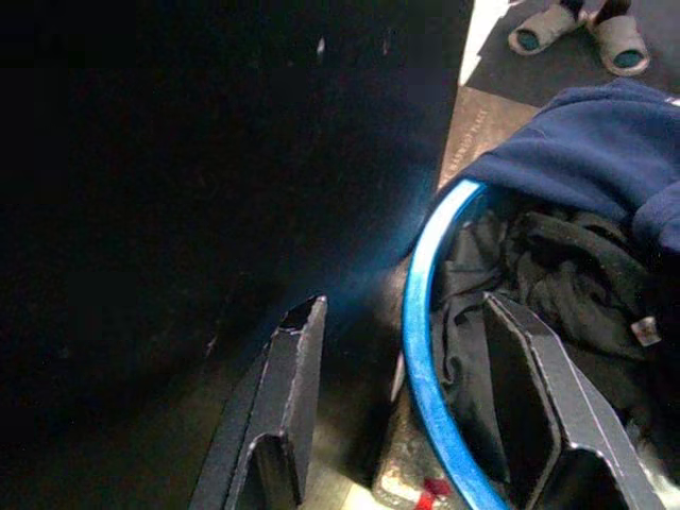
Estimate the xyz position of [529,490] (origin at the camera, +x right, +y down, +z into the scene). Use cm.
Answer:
(3.2, 4.0, 7.3)

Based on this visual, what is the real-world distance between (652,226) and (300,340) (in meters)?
0.245

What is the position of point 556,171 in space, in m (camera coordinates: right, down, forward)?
(0.134, -0.053, 0.271)

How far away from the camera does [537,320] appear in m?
0.091

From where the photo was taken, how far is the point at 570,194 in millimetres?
267

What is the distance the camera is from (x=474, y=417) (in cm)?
23.4

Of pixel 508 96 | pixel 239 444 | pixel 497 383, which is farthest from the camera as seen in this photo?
pixel 508 96

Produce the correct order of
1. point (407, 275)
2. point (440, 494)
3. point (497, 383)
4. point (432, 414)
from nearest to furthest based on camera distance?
point (497, 383), point (432, 414), point (407, 275), point (440, 494)

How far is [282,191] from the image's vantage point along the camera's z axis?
12.0 centimetres

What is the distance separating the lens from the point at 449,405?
237 mm

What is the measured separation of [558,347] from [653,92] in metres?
0.278

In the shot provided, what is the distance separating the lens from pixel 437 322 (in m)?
0.258

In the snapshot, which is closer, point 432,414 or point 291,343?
point 291,343

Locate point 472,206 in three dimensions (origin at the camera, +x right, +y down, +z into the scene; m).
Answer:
(0.088, -0.034, 0.295)

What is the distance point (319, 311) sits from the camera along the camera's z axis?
10.3cm

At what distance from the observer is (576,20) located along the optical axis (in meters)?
1.131

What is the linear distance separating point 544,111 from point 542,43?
959mm

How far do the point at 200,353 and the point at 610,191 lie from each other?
0.256 metres

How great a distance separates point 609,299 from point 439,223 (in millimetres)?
111

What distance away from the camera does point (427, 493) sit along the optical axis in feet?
1.464

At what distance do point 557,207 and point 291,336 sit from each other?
0.246m

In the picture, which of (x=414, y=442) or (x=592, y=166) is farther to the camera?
(x=414, y=442)

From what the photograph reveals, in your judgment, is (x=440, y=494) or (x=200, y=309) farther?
(x=440, y=494)
